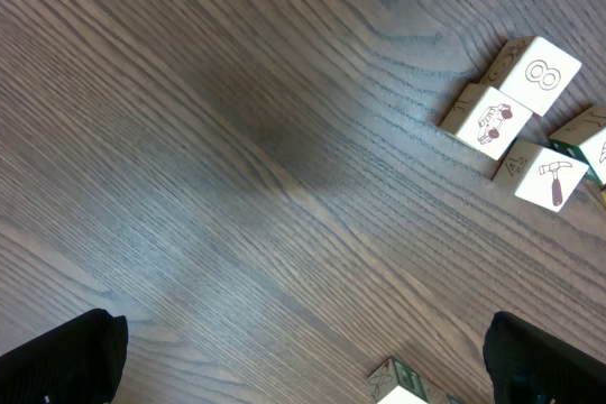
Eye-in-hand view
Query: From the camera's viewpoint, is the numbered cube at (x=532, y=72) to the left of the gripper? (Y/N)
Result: N.
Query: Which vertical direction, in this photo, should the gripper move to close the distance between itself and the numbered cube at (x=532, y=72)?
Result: up
